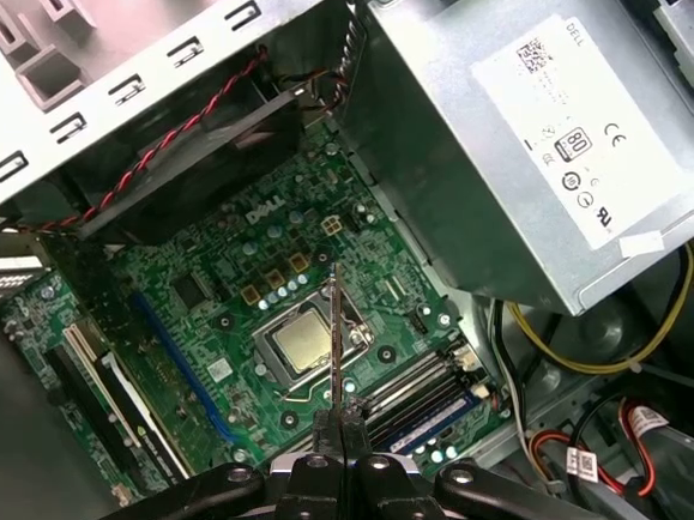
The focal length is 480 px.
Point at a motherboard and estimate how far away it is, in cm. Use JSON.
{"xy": [179, 352], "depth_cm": 29.9}
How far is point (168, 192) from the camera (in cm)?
19.3
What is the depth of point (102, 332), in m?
0.232
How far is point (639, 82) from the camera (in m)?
0.168
